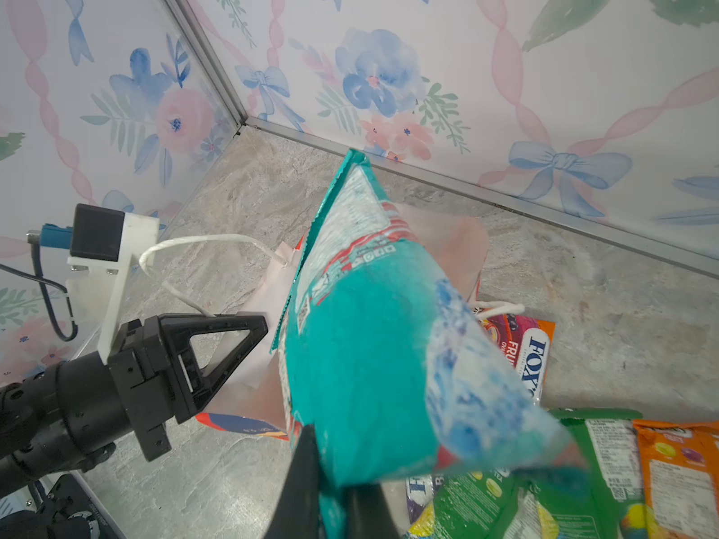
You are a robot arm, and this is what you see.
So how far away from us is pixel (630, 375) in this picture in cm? 42.6cm
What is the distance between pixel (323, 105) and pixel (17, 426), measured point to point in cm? 60.7cm
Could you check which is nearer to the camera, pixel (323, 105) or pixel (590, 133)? pixel (590, 133)
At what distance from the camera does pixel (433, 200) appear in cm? 56.1cm
